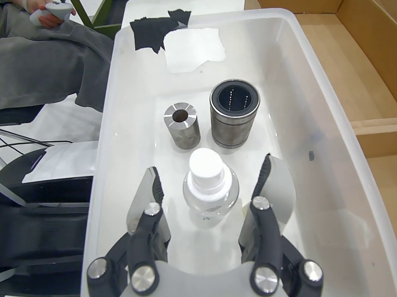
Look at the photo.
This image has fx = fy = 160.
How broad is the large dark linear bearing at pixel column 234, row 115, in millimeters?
Measured across, the large dark linear bearing at pixel column 234, row 115 comes to 46 millimeters.

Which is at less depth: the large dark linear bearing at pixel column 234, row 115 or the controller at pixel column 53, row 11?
The nearer to the camera, of the large dark linear bearing at pixel column 234, row 115 and the controller at pixel column 53, row 11, is the large dark linear bearing.

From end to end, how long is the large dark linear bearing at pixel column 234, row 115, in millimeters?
The maximum extent of the large dark linear bearing at pixel column 234, row 115 is roughly 79 millimeters.

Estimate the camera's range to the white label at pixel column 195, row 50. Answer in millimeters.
Relative to the camera, the white label at pixel column 195, row 50 sits at a depth of 200 millimeters.

